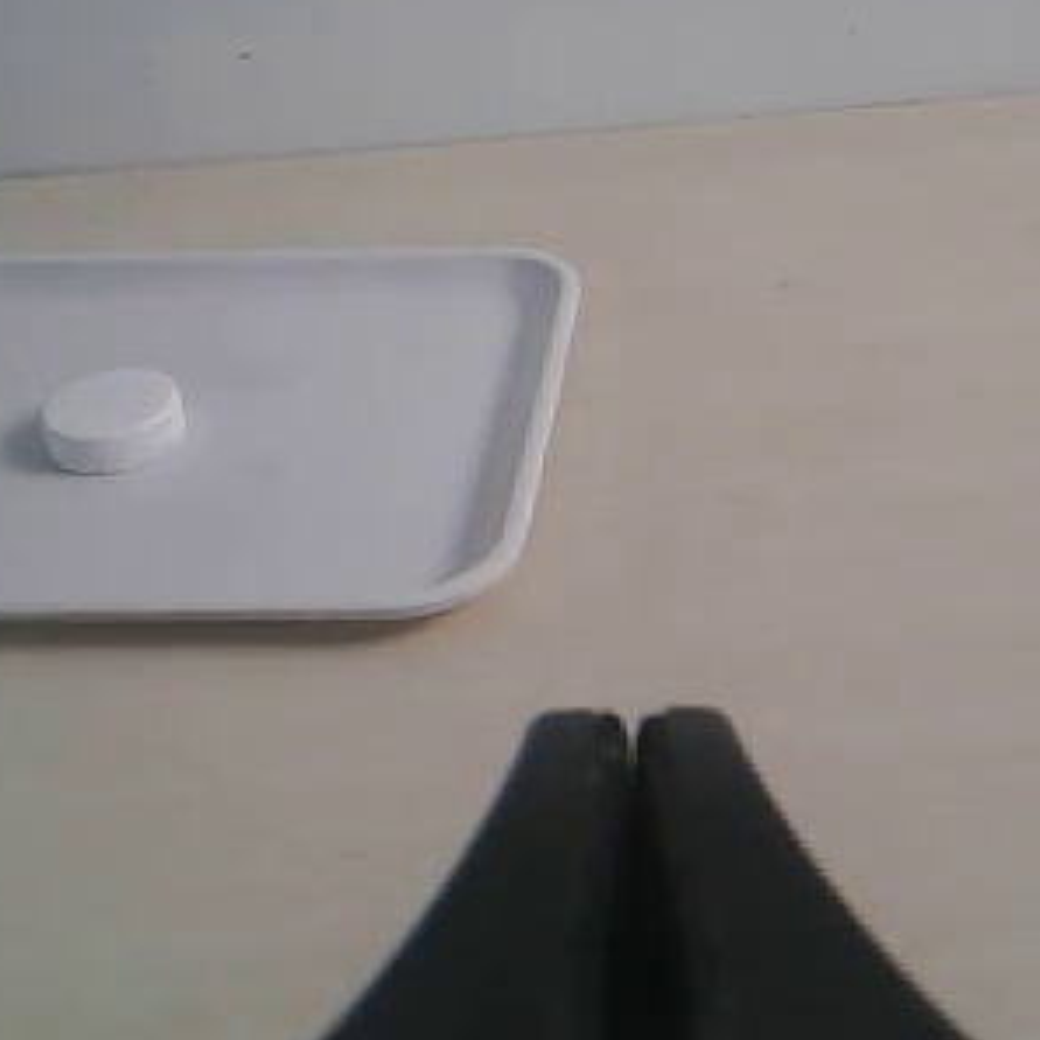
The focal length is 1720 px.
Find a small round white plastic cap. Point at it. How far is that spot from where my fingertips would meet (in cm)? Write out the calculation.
Where the fingertips would meet: pixel (638, 848), depth: about 12.0 cm
Small round white plastic cap: pixel (113, 418), depth: about 50.9 cm
Forward = object depth - fingertip depth = 50.9 - 12.0 = 38.9 cm
Right of the fingertips: about -14.9 cm
Down from the fingertips: about -1.8 cm
Total distance = sqrt(forward^2 + right^2 + down^2) = sqrt(38.9^2 + (-14.9)^2 + (-1.8)^2) = 41.7 cm
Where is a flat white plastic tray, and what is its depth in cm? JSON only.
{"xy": [376, 428], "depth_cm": 51.4}
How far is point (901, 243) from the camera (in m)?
0.59
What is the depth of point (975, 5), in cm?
67.3
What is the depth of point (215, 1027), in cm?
33.8
